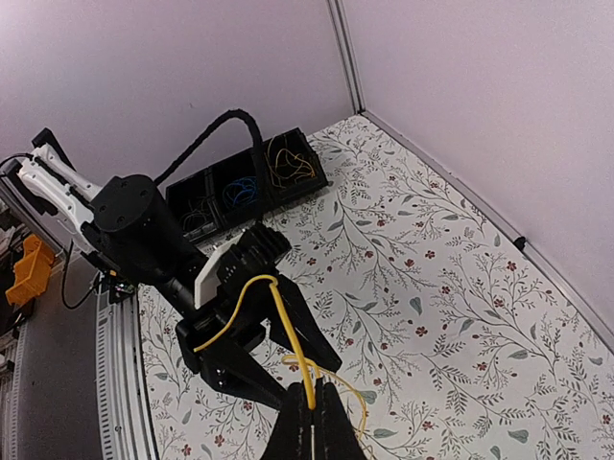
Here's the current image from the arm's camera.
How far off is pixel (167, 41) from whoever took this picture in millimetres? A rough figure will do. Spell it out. Six hundred twenty-nine millimetres.
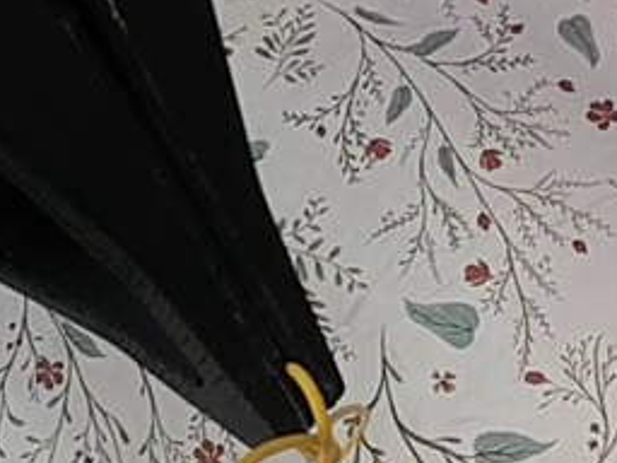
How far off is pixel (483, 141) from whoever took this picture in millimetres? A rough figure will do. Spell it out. Three hundred seventy-nine millimetres.
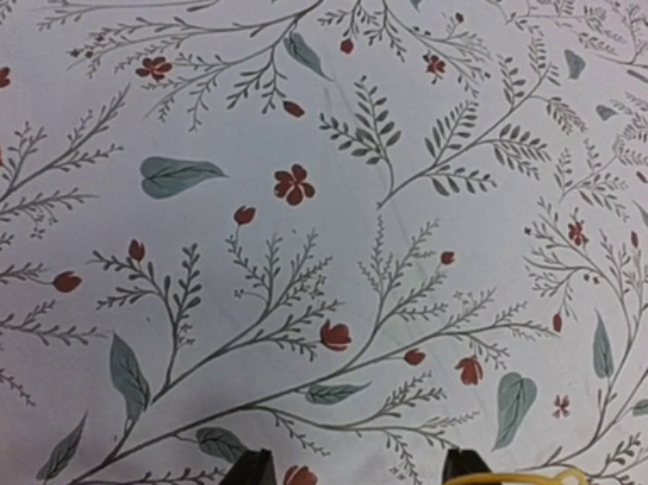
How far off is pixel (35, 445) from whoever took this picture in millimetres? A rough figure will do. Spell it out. One hundred twenty-nine millimetres.
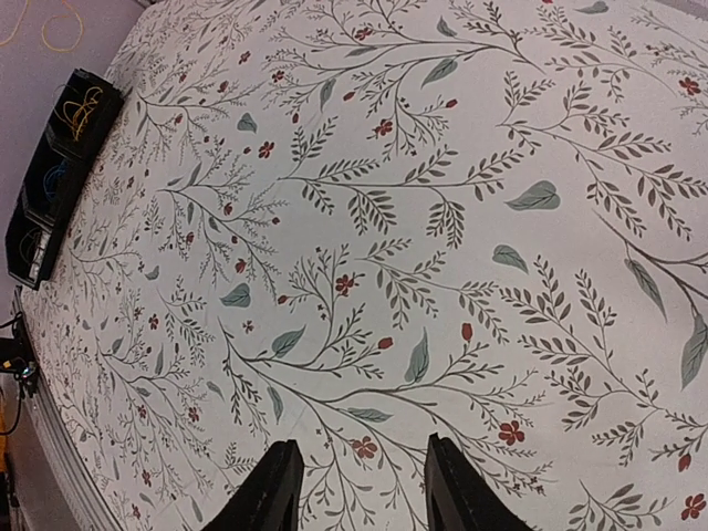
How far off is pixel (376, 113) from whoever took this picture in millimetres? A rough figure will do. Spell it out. Two hundred sixty-two millimetres.
